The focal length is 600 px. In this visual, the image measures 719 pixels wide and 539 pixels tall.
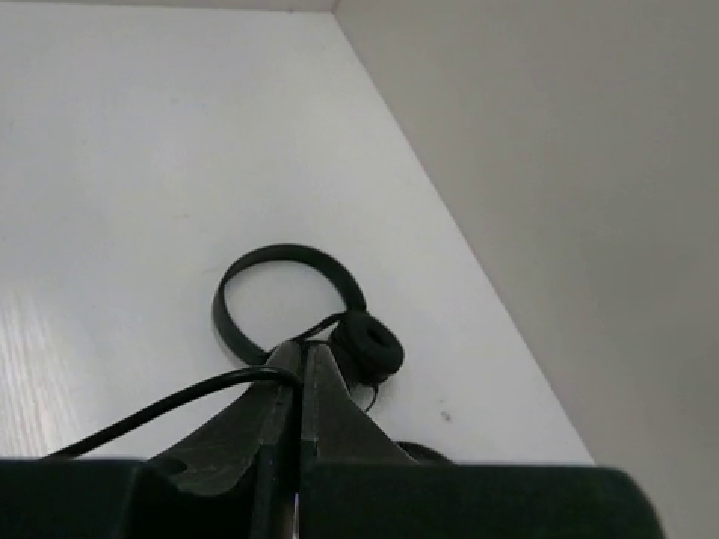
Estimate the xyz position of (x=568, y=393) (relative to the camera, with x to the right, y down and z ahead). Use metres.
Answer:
(0.218, 0.130, 0.628)

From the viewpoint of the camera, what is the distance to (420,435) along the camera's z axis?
551mm

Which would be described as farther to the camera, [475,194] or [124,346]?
[475,194]

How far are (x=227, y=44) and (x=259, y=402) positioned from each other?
0.701 m

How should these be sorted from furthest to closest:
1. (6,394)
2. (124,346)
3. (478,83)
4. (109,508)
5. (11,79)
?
(478,83) > (11,79) > (124,346) > (6,394) > (109,508)

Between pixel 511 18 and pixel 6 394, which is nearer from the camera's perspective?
pixel 6 394

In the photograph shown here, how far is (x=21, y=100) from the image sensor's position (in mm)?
558

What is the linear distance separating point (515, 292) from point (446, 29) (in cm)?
30.4

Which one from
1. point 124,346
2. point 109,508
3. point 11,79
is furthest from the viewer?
point 11,79

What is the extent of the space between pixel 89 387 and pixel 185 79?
0.372 m

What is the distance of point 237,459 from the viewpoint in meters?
0.076

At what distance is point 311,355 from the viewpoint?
0.130 metres

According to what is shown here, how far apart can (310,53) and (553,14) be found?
0.330 metres

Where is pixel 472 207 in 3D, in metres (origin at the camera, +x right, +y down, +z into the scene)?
(0.129, -0.071, 0.695)

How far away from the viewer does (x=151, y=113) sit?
0.616 meters

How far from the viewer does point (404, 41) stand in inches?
28.94

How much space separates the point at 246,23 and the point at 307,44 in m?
0.082

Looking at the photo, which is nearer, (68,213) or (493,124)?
(68,213)

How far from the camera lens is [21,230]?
493mm

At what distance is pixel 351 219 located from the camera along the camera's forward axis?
656mm

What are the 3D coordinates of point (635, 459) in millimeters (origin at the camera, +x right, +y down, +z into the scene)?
(265, 183, 577)

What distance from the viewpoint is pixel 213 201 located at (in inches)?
23.28

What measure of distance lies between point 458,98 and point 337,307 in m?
0.281
